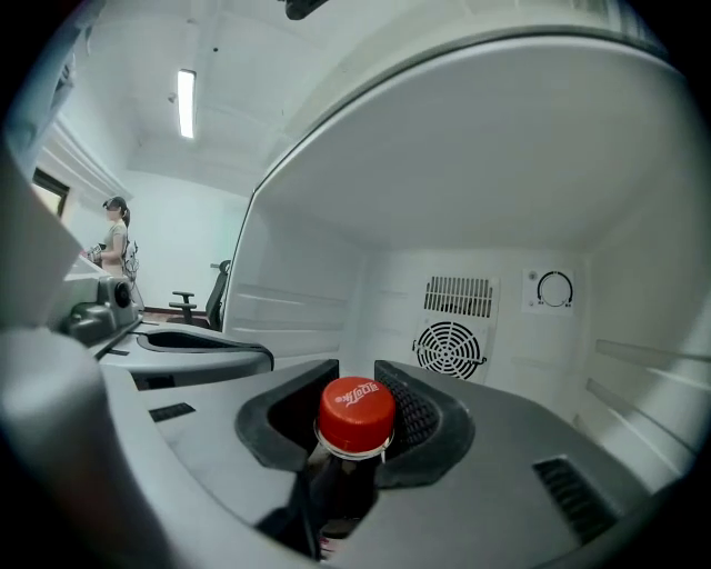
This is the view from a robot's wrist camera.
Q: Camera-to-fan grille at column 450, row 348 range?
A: approx. 18.5 cm
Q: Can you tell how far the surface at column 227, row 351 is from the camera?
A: approx. 8.0 cm
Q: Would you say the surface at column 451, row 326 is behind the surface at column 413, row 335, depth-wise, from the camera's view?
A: no
